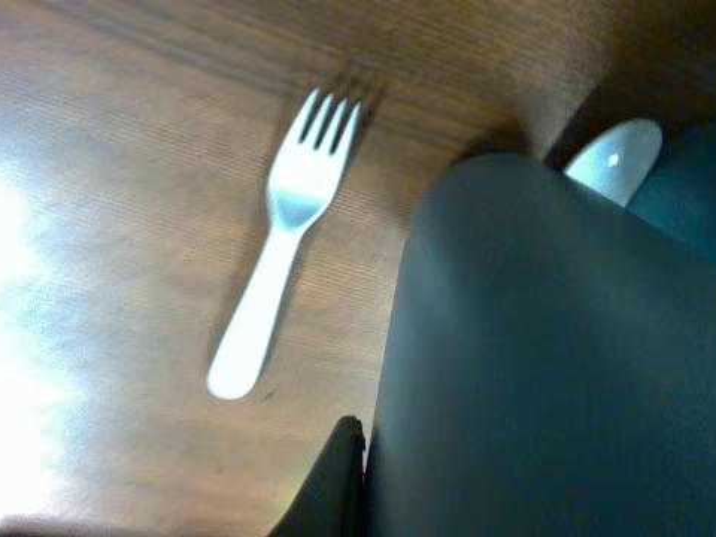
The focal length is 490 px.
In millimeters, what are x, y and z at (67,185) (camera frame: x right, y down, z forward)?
(-115, -33, 195)

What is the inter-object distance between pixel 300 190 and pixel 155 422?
164 mm

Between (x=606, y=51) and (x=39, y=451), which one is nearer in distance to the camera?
(x=606, y=51)

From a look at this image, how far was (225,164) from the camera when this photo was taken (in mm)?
192

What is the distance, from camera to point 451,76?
17.6 cm

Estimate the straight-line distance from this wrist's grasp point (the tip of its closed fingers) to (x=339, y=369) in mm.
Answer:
158

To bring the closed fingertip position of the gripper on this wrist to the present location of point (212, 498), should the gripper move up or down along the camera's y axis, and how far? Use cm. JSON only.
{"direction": "down", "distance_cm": 11.2}

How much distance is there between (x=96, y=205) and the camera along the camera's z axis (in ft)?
0.66

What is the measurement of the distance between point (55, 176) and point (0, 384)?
12.7 centimetres

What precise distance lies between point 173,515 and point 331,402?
14.6 cm

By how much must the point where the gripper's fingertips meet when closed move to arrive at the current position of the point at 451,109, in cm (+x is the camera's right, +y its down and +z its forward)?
(3.3, -9.4, 8.7)

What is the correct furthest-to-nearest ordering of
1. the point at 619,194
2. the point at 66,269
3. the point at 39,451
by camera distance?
the point at 39,451, the point at 66,269, the point at 619,194

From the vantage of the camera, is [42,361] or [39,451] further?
[39,451]

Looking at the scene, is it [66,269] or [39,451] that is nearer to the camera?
[66,269]

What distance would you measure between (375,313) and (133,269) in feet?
0.36

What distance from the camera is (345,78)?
0.18 meters

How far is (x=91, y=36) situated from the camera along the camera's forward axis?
6.57 inches

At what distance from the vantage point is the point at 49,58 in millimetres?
170

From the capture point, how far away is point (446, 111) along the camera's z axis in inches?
7.19

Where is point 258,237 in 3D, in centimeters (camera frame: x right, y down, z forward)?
(-4.2, -1.3, 20.9)

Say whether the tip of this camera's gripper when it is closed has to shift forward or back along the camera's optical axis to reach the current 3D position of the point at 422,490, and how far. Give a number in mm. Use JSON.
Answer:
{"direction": "back", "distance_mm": 32}

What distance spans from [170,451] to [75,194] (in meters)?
0.16

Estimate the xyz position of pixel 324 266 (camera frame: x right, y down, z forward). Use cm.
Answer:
(-1.5, -0.1, 21.8)

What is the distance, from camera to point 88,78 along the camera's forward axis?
0.17 m

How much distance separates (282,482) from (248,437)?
0.05 m

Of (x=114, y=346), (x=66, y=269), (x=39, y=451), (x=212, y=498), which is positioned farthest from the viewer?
(x=212, y=498)

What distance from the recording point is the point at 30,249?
0.21 m
